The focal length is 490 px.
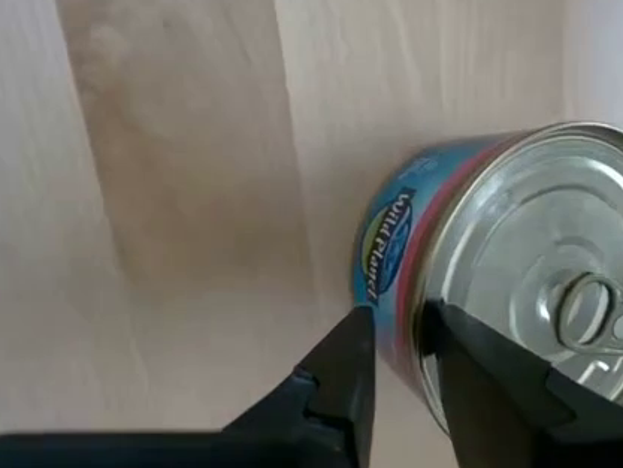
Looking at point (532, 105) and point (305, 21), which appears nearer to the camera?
point (305, 21)

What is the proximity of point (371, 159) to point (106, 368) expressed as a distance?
8.4 cm

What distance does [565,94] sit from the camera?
0.15 meters

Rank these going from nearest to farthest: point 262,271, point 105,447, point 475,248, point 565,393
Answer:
point 105,447 < point 565,393 < point 475,248 < point 262,271

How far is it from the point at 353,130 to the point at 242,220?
37 mm

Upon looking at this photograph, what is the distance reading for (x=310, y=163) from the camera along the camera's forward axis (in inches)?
4.97

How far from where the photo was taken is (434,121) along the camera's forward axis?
0.441 ft

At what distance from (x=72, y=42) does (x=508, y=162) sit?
0.312ft

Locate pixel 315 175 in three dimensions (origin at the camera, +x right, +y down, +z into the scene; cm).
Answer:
(0.1, -1.5, 12.7)

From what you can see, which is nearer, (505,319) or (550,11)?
(505,319)

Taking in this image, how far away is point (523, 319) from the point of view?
110 millimetres

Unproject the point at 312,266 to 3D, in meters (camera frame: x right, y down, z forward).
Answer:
(0.001, 0.009, 0.131)

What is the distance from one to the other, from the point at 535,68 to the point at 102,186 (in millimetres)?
124

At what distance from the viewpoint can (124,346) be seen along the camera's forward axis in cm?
12.0

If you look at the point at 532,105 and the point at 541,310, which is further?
the point at 532,105

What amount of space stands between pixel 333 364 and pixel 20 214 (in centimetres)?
7.7

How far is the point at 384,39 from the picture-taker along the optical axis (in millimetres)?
126

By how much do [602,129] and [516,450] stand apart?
7.7 centimetres

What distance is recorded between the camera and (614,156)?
0.360 ft

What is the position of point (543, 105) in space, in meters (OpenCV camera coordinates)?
(0.071, -0.040, 0.145)

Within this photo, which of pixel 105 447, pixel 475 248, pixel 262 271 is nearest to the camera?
pixel 105 447

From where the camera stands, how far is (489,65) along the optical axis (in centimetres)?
13.6

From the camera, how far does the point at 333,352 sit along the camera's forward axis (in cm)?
8.0
